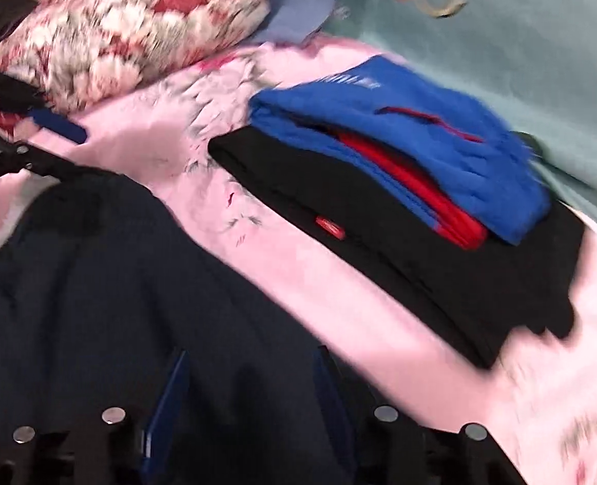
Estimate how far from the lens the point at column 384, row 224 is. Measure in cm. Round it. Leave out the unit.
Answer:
21
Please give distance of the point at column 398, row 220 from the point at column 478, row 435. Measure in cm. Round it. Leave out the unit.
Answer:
16
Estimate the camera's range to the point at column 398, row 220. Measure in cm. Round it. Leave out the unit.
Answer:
21
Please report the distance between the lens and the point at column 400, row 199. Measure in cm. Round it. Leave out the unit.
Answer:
20
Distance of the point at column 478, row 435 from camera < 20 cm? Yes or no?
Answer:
Yes
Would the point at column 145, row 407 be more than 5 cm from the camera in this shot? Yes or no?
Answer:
Yes
